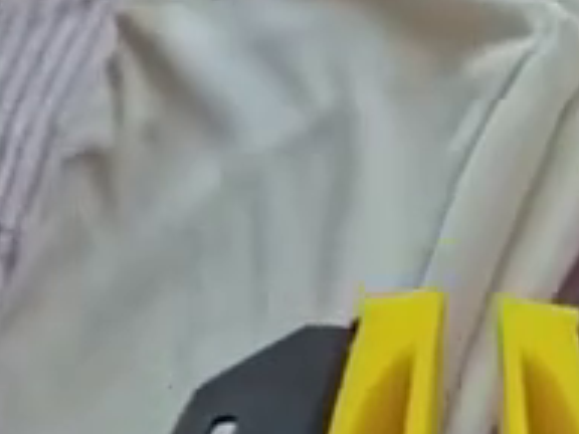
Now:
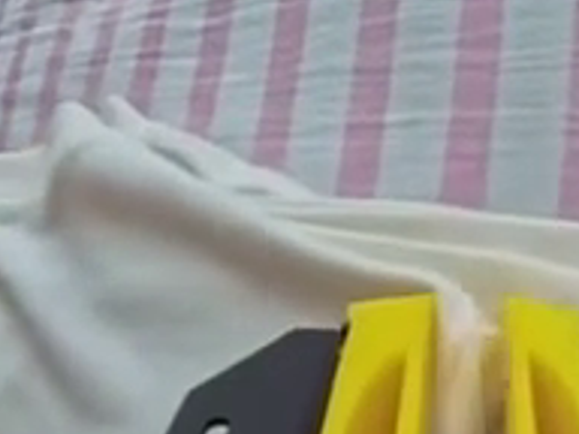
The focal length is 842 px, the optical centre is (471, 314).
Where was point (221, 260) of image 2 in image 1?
[368, 5]
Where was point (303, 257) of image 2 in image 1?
out of view
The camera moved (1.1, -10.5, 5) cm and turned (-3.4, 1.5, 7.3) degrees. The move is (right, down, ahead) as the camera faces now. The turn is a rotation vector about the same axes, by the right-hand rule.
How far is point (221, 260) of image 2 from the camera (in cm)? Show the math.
Match in image 1: (368, 5)
Lens distortion: too large to triangulate
Depth by eye: about 22.8 cm
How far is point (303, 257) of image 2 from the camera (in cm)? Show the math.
Match in image 1: out of view, so can't triangulate
Depth by eye: about 21.0 cm
